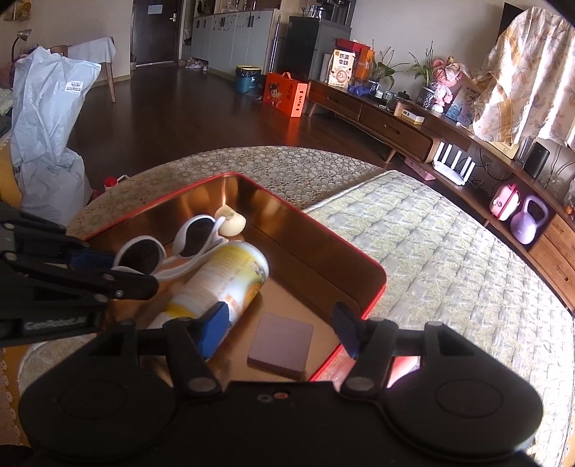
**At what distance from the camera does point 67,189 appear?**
about 605 mm

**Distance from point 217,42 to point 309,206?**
about 3830 mm

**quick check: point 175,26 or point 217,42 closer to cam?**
point 217,42

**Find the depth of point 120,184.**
about 327 mm

